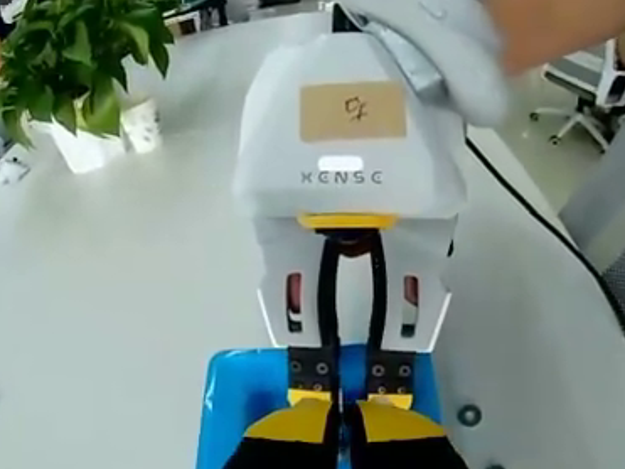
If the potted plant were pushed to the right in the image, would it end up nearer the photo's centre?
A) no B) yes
B)
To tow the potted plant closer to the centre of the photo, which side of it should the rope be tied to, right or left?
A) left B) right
B)
